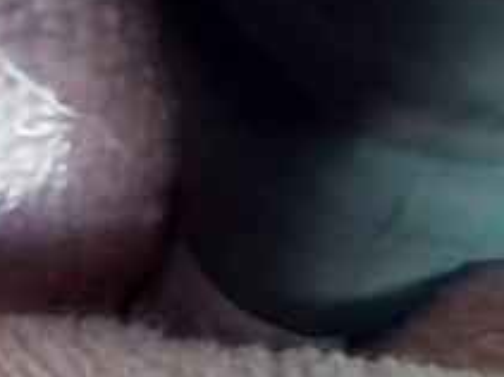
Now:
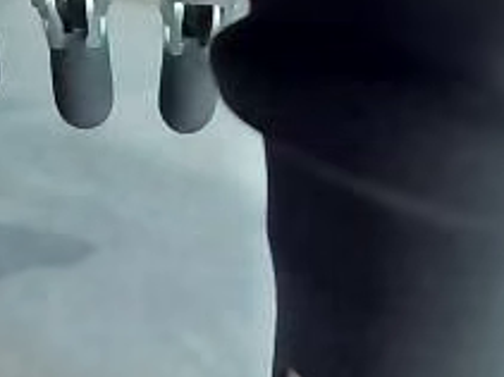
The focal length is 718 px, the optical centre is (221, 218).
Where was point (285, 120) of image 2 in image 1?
on the gripper
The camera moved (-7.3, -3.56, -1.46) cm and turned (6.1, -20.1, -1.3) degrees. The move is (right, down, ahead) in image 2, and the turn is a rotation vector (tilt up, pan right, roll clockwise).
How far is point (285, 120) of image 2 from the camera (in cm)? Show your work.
Same point in image 1: it moves with the camera, so can't triangulate
Estimated depth ≈ 5.8 cm
